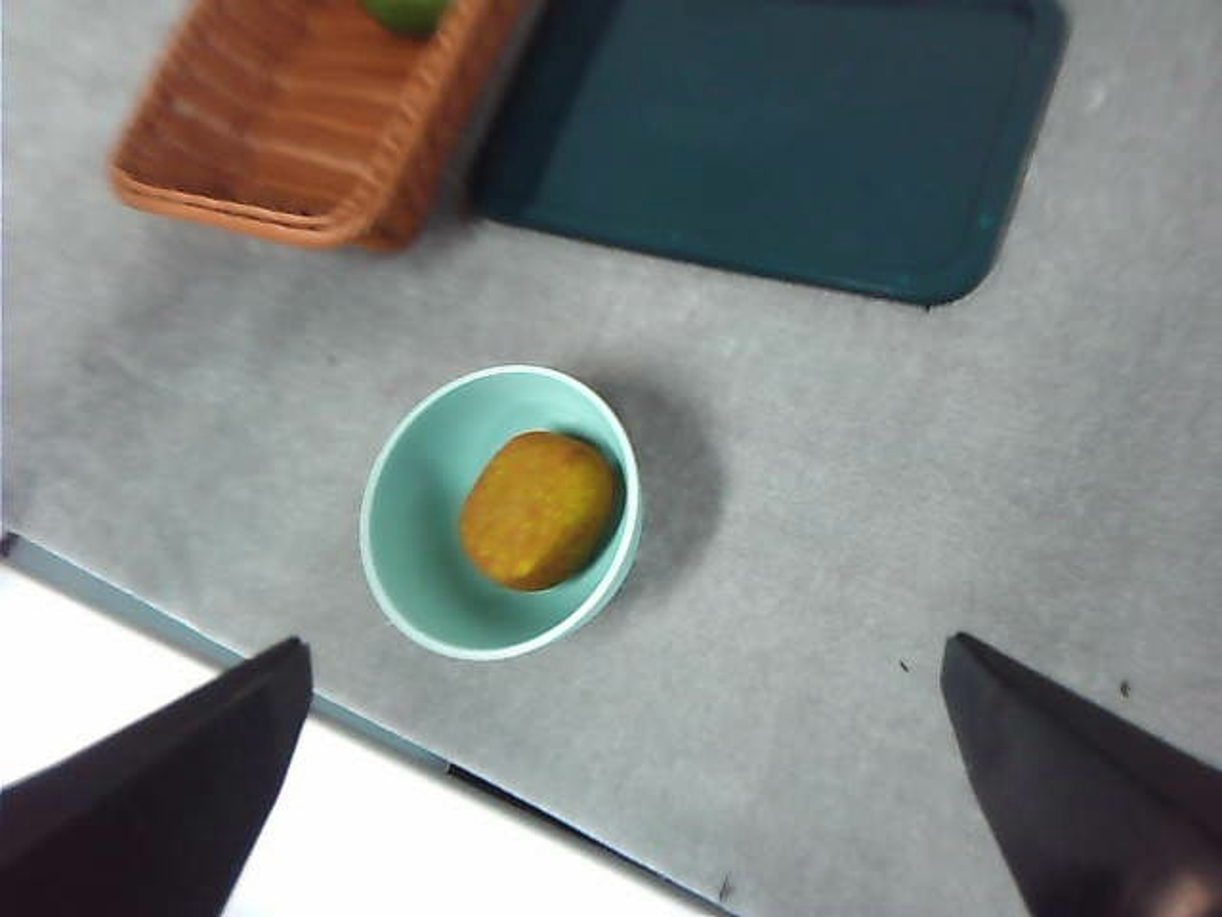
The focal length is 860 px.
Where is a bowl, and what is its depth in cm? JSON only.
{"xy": [430, 591], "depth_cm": 36.3}
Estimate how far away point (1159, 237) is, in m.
0.347
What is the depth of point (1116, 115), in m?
0.368
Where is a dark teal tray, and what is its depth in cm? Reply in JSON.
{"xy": [812, 142], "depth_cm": 40.4}
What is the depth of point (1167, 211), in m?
0.349
